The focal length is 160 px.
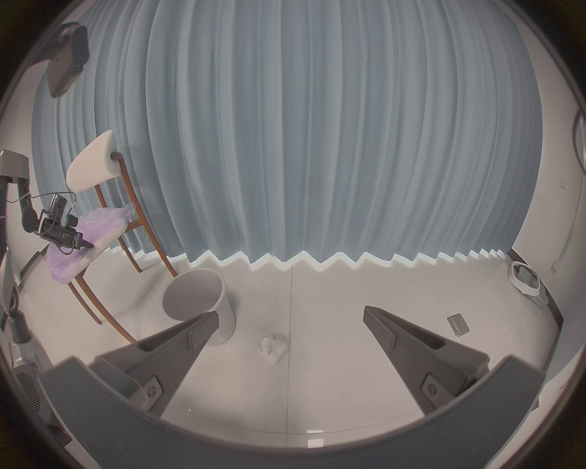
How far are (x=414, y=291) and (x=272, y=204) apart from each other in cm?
79.6

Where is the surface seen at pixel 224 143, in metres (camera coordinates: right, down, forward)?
(-0.286, -0.388, 0.576)

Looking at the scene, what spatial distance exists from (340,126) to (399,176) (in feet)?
1.06

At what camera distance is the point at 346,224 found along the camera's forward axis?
715 millimetres

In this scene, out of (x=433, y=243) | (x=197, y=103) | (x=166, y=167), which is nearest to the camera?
(x=197, y=103)

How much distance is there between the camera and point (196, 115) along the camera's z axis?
47.8 centimetres

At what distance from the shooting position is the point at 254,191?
67.1 centimetres

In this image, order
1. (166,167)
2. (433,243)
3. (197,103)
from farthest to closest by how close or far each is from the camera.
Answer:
(433,243)
(166,167)
(197,103)

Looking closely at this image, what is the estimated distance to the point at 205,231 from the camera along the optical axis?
2.751 feet

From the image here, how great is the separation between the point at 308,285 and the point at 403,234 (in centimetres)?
55.5

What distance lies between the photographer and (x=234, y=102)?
1.477 feet

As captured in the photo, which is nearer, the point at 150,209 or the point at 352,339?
the point at 352,339

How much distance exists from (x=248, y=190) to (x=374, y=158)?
53.1 centimetres

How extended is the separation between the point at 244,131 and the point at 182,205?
0.48 meters

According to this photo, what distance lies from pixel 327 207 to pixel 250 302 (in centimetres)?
53.2

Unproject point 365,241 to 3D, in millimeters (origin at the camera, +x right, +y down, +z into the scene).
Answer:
(359, 32, 739)

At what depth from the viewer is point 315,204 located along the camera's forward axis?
27.22 inches

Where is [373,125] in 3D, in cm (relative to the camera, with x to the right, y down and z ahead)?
(30.7, -41.3, 48.2)

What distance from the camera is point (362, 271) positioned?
75.6 cm

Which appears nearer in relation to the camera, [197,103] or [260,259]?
[197,103]

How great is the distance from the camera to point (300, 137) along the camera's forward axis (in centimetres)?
54.5

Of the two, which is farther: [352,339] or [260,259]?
[260,259]

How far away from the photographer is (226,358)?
45.6 centimetres
